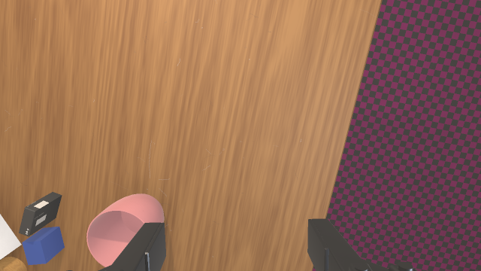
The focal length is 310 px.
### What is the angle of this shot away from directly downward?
11 deg

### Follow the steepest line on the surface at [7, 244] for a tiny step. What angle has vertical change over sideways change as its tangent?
90 deg

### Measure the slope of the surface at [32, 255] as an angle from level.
0 deg

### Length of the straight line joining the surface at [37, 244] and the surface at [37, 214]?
0.05 meters

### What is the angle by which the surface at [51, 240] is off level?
90 deg

